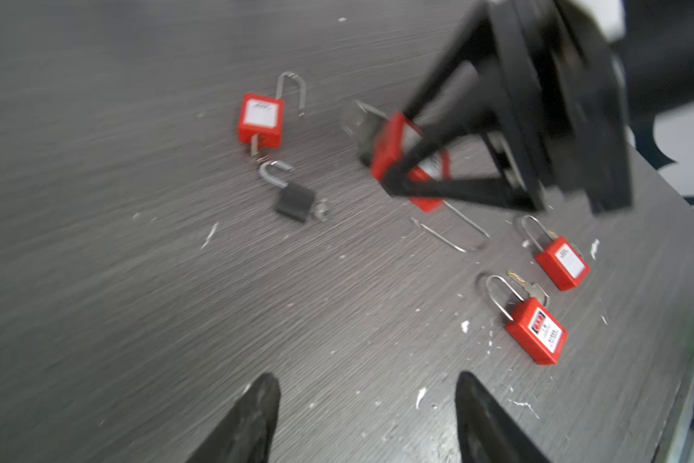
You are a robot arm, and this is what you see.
Operator: Which side of the red padlock at (262,111), right or left as the camera sees it, would you poke so that it slides farther from the long-shackled padlock at (559,259)?
Robot: right
Operator: To swap the places of the long-shackled padlock at (559,259) and the red padlock at (262,111), which way in the image must the red padlock at (262,111) move, left or right?
Robot: right
